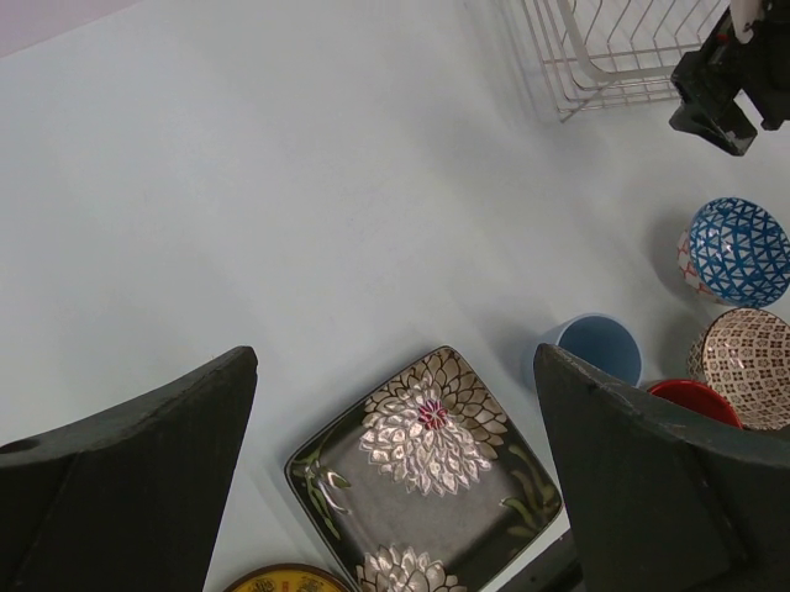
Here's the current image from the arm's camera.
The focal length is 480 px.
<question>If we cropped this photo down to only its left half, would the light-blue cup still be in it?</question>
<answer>no</answer>
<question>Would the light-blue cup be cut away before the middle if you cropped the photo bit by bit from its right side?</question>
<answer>yes</answer>
